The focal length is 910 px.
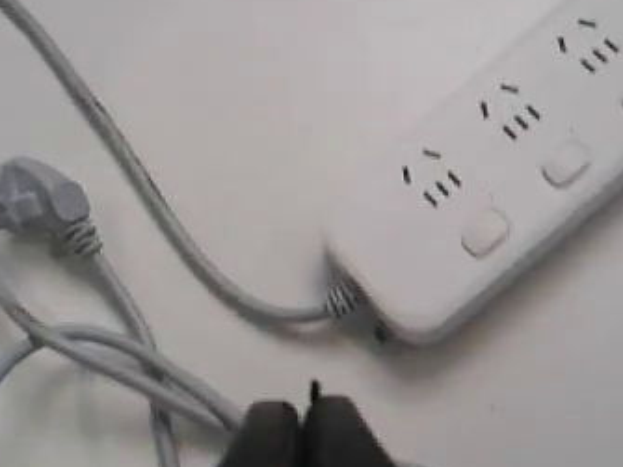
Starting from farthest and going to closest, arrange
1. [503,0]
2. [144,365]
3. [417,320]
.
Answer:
[503,0] → [144,365] → [417,320]

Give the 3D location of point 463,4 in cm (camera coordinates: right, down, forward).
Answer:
(7.1, -10.7, 43.3)

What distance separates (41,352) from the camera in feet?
1.33

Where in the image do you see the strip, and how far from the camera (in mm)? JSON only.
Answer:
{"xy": [596, 95], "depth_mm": 372}

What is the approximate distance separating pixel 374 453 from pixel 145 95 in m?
0.37

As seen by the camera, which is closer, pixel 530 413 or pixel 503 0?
pixel 530 413

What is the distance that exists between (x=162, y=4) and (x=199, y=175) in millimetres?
100

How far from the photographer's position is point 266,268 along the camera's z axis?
1.317 ft

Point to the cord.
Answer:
(142,186)

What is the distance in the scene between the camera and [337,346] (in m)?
0.38

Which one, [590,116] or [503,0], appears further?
[503,0]

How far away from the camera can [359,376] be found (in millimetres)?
378

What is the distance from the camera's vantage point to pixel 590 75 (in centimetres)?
37.5

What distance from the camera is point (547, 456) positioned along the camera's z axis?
0.36 m

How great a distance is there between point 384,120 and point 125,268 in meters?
0.14

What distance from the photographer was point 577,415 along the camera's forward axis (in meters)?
0.36

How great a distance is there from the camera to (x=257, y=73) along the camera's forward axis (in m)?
0.44

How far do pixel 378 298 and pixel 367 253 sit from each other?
0.062 ft

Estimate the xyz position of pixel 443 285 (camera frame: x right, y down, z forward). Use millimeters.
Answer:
(51, 20, 355)
